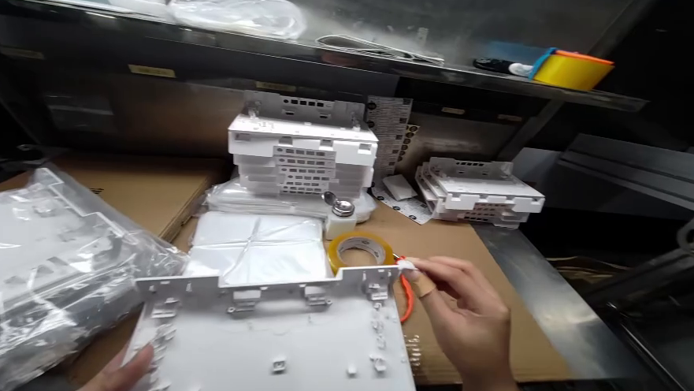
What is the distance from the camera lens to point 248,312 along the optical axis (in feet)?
0.779

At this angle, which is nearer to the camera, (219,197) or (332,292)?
(332,292)

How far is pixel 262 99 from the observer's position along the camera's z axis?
0.442 m

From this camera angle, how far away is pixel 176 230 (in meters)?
0.450

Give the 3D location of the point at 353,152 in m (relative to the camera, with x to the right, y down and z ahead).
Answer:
(0.010, -0.095, 0.399)

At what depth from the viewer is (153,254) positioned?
28.2 cm

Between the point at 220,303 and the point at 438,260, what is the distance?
8.44 inches

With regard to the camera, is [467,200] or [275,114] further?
[467,200]

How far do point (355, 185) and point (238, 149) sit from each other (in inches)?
8.67

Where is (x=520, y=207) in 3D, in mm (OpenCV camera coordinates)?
(393, 34, 552)

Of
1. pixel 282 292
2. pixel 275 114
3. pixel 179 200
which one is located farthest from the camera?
pixel 179 200

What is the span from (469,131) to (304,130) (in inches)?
17.10

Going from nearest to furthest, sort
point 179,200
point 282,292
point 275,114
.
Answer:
point 282,292 → point 275,114 → point 179,200

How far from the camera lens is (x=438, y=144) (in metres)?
0.628

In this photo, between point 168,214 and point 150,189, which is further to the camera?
point 150,189

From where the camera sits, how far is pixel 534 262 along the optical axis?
0.537 meters

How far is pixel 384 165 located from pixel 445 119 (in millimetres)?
209

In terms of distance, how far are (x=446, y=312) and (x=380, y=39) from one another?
1.758 feet

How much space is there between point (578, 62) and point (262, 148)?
51.9cm

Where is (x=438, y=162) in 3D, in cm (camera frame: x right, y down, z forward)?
(23.3, -11.2, 61.7)

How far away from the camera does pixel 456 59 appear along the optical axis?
1.453 ft

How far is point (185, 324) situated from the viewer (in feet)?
0.737

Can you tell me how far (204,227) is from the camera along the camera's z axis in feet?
1.547
